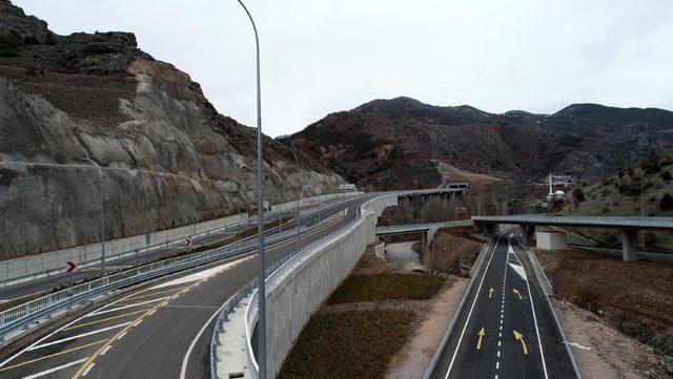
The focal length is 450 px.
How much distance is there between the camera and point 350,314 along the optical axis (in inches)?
1491

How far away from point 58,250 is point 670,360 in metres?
51.7

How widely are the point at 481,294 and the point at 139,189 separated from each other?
42.7 meters

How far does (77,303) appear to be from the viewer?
2555cm

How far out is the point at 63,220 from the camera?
44.4 m

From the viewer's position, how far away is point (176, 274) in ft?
119

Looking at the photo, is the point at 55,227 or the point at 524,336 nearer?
the point at 524,336

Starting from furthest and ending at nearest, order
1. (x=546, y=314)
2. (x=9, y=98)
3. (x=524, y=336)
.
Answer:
(x=9, y=98) > (x=546, y=314) > (x=524, y=336)

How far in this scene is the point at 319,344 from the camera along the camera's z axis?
102 feet

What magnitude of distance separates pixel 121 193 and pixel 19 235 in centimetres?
1475

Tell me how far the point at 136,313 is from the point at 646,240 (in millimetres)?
71773

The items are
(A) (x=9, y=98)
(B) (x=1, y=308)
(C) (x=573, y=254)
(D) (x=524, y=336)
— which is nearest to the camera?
(B) (x=1, y=308)

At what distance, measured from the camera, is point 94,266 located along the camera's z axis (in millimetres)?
44688

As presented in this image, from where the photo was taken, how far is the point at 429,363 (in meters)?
28.0

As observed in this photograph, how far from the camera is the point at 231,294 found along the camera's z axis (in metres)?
29.4

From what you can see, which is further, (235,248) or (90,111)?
(90,111)

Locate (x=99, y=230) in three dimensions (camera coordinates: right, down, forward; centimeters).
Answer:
(-2594, 449, 4888)

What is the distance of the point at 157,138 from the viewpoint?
69.6m

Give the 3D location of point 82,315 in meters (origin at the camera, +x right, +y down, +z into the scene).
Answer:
(-13.50, 6.71, 23.75)

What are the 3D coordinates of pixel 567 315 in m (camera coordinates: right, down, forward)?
(20.16, 11.02, 39.03)

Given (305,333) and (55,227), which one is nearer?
(305,333)

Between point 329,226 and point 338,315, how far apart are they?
125 ft

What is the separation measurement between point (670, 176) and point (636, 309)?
166 feet
